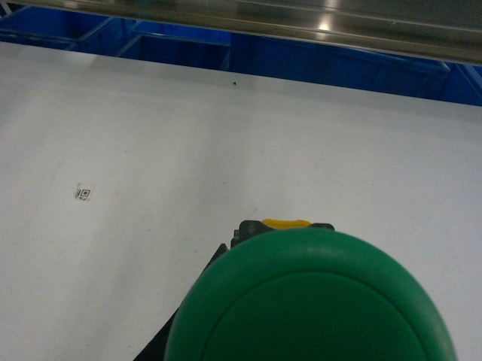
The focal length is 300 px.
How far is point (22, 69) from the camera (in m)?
0.41
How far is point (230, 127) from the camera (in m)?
0.36
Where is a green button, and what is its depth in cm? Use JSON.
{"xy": [309, 301], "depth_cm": 6.3}
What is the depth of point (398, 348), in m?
0.06
